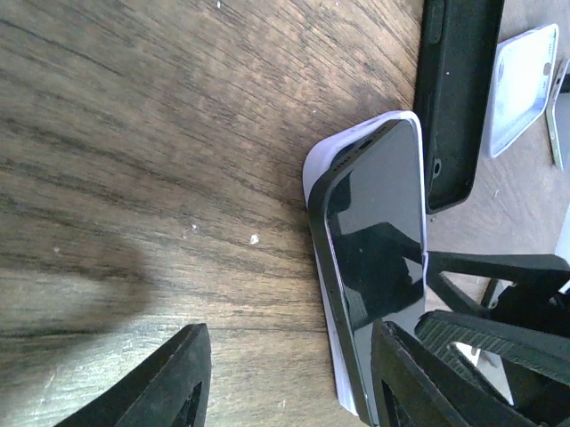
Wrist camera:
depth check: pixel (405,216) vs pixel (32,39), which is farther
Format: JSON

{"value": "pixel (405,216)"}

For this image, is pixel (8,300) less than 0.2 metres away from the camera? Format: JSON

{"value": true}

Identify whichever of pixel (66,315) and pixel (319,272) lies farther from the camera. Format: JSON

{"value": "pixel (319,272)"}

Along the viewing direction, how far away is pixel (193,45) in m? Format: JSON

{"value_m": 0.094}

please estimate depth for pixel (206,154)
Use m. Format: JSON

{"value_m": 0.104}

